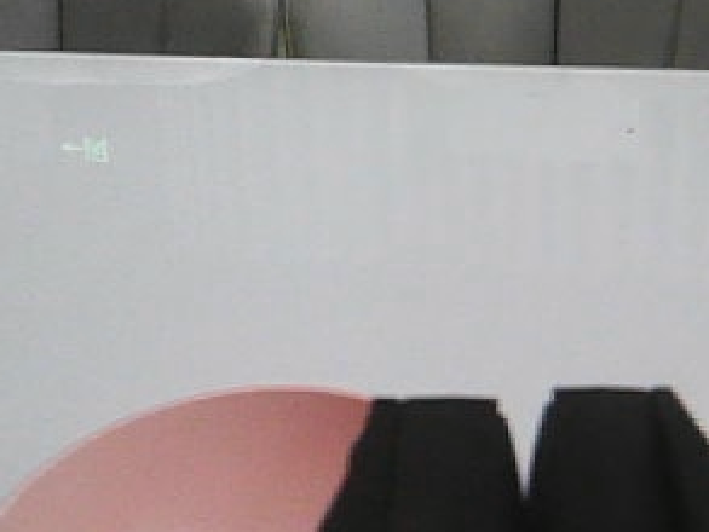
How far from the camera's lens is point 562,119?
75.6 cm

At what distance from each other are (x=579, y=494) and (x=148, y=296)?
494 mm

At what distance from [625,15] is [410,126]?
0.420 m

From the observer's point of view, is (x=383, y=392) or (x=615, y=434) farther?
(x=383, y=392)

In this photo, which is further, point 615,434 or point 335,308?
point 335,308

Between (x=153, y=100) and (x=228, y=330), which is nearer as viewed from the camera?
(x=228, y=330)

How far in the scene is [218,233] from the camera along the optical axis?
2.083 ft

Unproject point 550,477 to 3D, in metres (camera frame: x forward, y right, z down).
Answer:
(0.103, 0.017, 0.018)

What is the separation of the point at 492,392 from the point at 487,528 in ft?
1.308

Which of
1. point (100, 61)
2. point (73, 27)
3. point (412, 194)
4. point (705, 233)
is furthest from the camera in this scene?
point (73, 27)

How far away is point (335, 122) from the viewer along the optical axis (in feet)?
2.547

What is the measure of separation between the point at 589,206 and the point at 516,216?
4.2 centimetres

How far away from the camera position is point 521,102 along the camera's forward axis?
2.598ft

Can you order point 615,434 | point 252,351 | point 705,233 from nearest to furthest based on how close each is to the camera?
point 615,434 < point 252,351 < point 705,233

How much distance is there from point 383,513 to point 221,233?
0.544 metres

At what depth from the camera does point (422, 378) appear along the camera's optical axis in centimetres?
50.1

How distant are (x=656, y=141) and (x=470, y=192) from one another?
13.9 cm

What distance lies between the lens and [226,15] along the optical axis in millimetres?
1094

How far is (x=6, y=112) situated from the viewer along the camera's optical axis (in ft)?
2.686

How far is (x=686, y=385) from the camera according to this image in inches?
18.98

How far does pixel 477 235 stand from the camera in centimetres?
61.5

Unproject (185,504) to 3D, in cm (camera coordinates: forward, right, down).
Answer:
(40.2, -5.3, 7.6)

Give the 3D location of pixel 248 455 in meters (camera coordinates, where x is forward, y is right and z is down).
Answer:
(0.399, -0.033, 0.061)
